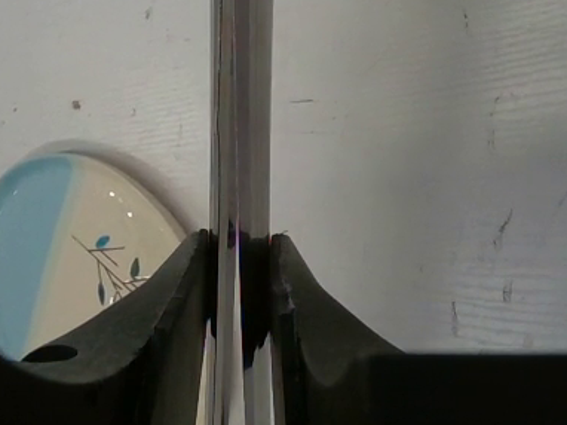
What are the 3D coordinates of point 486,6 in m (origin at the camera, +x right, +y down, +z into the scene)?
(0.075, -0.076, 0.212)

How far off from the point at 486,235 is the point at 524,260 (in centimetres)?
1.7

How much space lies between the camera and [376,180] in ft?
0.810

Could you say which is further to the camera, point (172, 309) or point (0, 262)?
point (0, 262)

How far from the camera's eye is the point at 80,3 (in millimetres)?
309

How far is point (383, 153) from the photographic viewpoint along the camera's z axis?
24.3cm

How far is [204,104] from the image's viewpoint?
28.2 cm

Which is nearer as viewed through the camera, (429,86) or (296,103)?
(429,86)

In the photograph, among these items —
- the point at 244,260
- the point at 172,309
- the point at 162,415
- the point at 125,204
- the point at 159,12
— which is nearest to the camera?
the point at 162,415

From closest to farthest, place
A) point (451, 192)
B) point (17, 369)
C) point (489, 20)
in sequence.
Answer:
point (17, 369) → point (489, 20) → point (451, 192)

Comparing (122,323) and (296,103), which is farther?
(296,103)

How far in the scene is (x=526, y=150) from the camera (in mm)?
216

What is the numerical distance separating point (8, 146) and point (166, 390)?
339mm

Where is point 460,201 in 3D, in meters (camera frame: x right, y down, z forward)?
(0.070, -0.005, 0.232)

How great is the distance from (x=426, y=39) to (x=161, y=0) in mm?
136

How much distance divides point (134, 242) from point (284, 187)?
9.6 centimetres

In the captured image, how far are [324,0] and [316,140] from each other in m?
0.060

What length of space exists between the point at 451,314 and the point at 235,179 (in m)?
0.149

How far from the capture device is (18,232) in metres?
0.363

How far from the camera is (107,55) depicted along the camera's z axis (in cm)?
30.6

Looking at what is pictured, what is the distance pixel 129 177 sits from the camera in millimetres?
306

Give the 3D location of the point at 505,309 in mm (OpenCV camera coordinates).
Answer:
(87, 38, 232)

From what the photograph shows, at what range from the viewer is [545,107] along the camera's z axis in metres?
0.210
